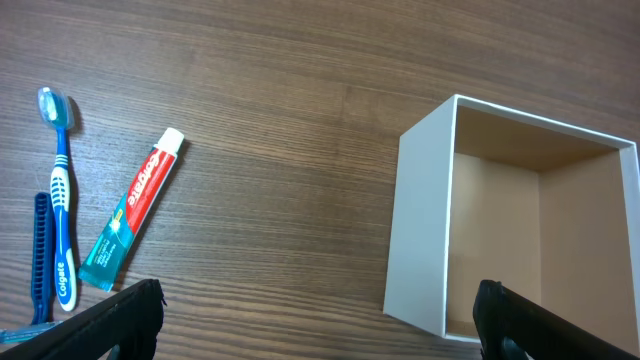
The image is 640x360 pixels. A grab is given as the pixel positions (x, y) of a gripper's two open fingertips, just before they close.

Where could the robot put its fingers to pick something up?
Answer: [[108, 196], [179, 192]]

